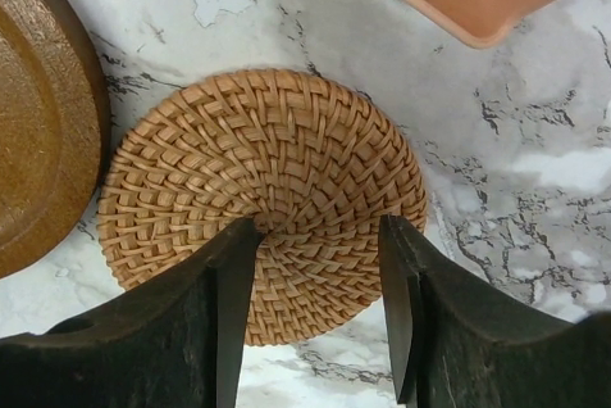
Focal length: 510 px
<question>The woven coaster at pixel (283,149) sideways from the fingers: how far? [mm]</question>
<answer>left by 9</answer>
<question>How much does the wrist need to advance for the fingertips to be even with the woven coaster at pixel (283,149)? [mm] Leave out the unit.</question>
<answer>13</answer>
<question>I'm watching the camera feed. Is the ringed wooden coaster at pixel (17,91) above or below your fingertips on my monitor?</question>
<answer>above</answer>
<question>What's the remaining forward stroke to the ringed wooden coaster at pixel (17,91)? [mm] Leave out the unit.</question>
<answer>11</answer>
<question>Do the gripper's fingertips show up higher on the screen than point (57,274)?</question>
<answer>yes</answer>
